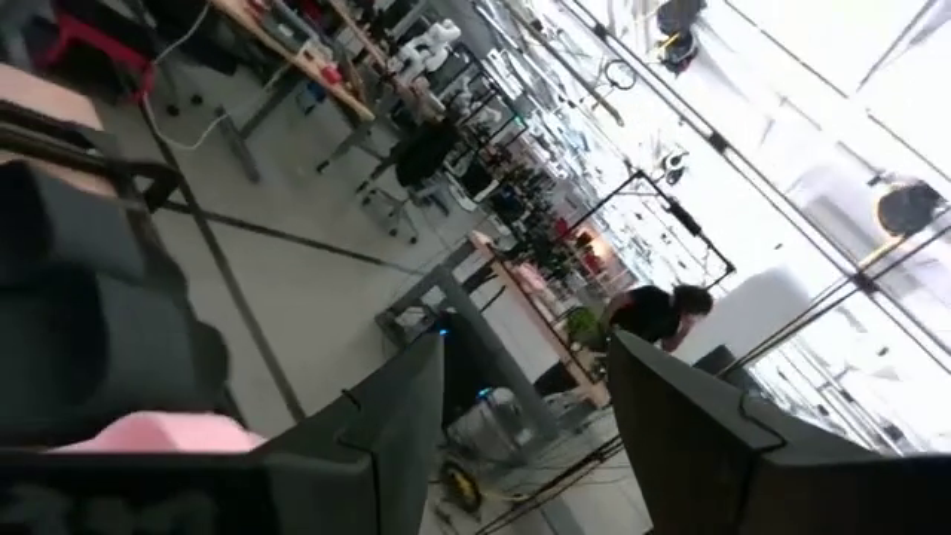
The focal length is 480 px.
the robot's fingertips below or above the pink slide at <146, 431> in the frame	above
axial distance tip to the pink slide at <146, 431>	112 mm
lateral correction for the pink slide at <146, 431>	left by 190 mm
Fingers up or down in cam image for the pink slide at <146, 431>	down
